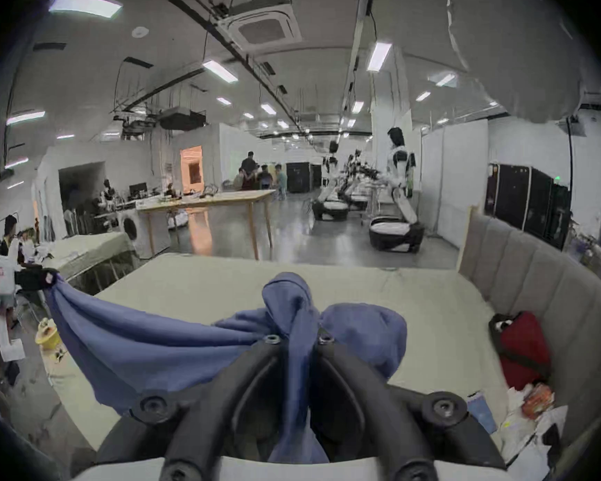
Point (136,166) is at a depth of 527 centimeters.
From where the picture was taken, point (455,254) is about 213 centimeters away.
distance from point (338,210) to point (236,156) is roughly 563 centimeters
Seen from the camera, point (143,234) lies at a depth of 214 centimeters.
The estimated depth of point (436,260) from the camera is 203 centimeters.
